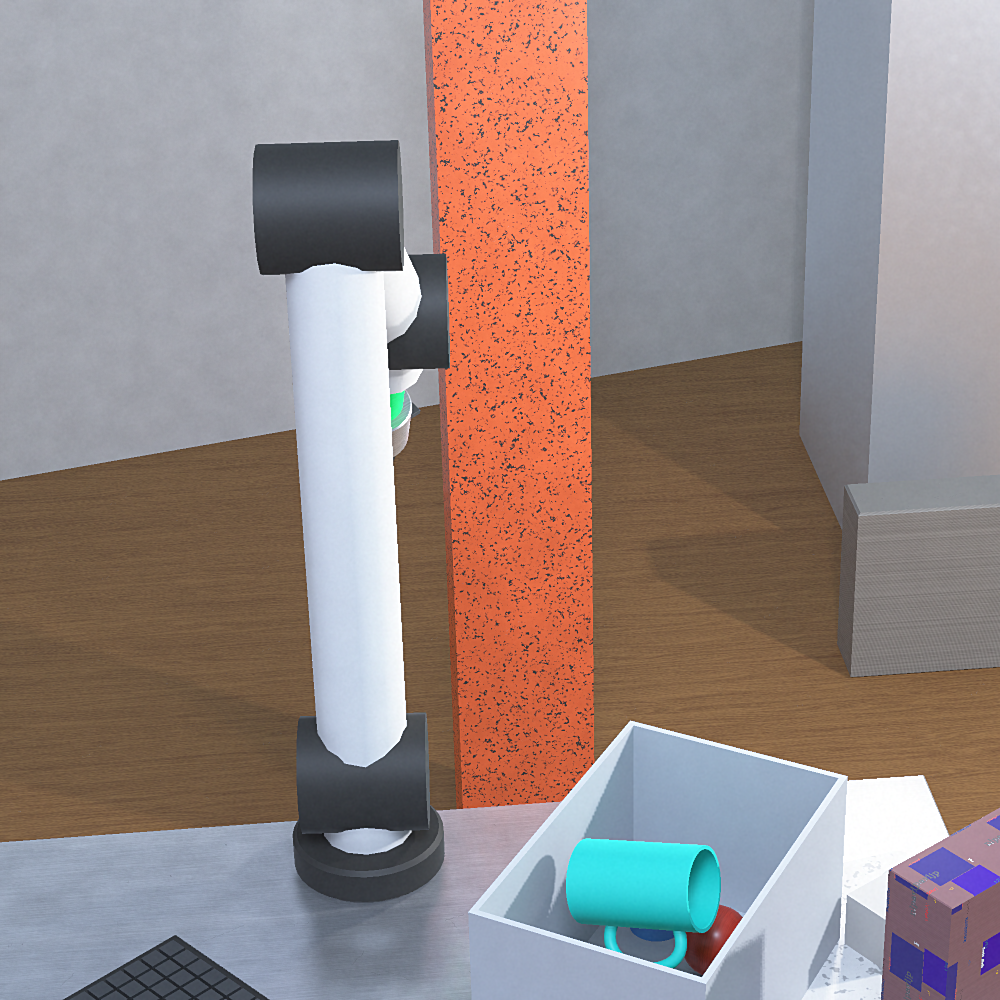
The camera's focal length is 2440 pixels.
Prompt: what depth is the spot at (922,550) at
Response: The camera is 3.83 m from the spot at (922,550).

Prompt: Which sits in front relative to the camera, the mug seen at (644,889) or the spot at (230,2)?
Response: That's the mug seen at (644,889).

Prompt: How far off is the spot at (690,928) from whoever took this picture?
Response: Approximately 1.94 m.

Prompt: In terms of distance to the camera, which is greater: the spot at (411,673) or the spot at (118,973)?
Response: It would be the spot at (411,673).

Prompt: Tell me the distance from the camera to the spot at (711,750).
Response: Depth: 2.09 m.

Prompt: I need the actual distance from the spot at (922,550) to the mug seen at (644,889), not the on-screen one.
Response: Looks like 1.98 m.

